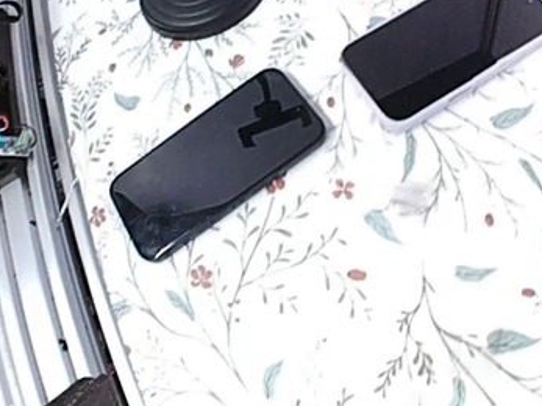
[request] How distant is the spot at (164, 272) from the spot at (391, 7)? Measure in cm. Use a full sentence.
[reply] The vector from the spot at (391, 7) to the spot at (164, 272) has a length of 24.4 cm.
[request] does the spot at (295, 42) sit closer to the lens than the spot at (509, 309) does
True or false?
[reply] False.
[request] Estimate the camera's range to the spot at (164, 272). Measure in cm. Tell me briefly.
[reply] The spot at (164, 272) is at a depth of 33.9 cm.
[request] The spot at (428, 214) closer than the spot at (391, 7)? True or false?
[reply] True.
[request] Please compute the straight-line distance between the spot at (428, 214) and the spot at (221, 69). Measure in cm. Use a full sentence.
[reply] The distance of the spot at (428, 214) from the spot at (221, 69) is about 18.2 cm.
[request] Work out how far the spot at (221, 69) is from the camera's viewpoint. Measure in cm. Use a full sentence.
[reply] In camera coordinates, the spot at (221, 69) has a depth of 38.0 cm.
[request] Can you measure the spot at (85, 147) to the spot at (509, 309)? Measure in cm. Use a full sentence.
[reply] The 3D distance between the spot at (85, 147) and the spot at (509, 309) comes to 31.4 cm.
